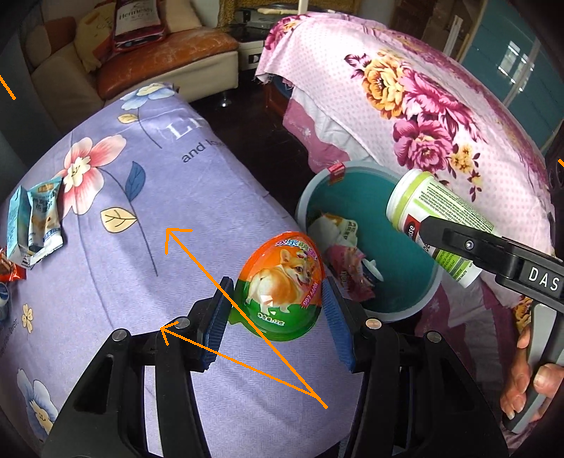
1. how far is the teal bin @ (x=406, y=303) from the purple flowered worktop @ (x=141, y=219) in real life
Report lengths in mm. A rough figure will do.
343
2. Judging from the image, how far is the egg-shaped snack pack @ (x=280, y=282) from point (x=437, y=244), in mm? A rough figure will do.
102
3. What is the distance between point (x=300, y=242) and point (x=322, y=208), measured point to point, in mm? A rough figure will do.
248
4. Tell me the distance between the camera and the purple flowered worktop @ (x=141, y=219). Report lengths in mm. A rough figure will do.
186
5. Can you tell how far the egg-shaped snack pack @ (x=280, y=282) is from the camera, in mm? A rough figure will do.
106
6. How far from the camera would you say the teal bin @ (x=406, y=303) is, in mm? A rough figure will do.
253
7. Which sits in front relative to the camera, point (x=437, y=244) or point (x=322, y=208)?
point (x=437, y=244)
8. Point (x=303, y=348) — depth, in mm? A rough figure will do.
151
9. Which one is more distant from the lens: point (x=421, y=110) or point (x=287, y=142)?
point (x=287, y=142)
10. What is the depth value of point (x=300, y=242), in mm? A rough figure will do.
126
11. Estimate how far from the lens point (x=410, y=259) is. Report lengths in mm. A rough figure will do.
327
